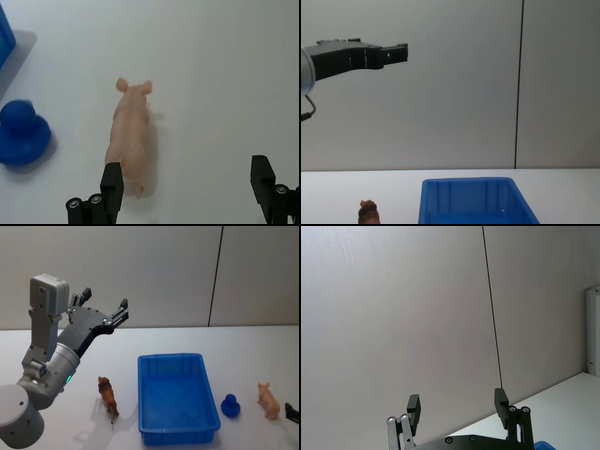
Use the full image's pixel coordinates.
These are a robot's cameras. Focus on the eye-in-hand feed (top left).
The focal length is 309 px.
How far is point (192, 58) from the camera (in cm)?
35.9
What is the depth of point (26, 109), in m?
0.25
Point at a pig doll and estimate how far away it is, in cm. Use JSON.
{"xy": [132, 136], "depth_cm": 23.4}
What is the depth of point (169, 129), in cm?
29.2
